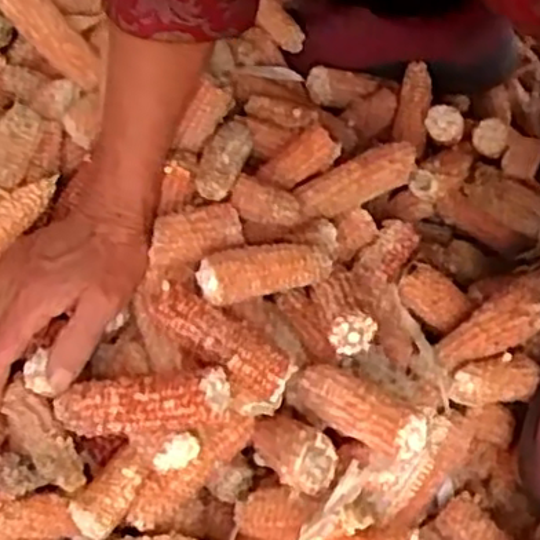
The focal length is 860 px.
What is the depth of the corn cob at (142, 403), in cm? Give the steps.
Edges: (53, 414), (231, 396)
True size: about 10.1 cm
Apparent size = sqrt((231 - 53)^2 + (414 - 396)^2) = 179 px
Depth = focal length * true size / apparent size = 860 * 10.1 / 179 = 48.5 cm
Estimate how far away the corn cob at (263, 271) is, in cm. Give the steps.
Edges: (198, 287), (327, 255)
True size: about 8.1 cm
Apparent size = sqrt((327 - 198)^2 + (287 - 255)^2) = 133 px
Depth = focal length * true size / apparent size = 860 * 8.1 / 133 = 52.4 cm
